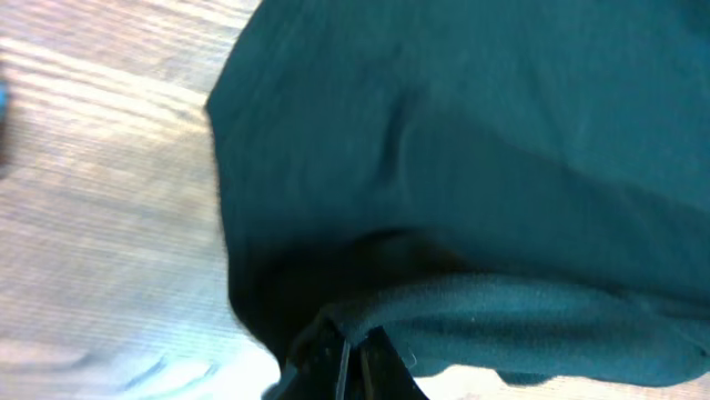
### What distance separates point (679, 159) from the camera in cm? Round it.
26 centimetres

### In this image, is point (232, 287) over 40 centimetres away from the camera? Reply YES or NO.
NO

### So how far away from us is point (51, 60) in this picture in cm? Round it.
19 centimetres

### Point (679, 159) from point (159, 351), distance in cm? Round it.
38 centimetres

### Depth estimate for point (159, 351), please. (in cm) Round it.
22 centimetres

### Find the distance between point (546, 46) and the camera. (in cm) Round it.
23 centimetres

### need distance point (297, 155) to point (536, 58)
(in cm) Round it.
17 centimetres

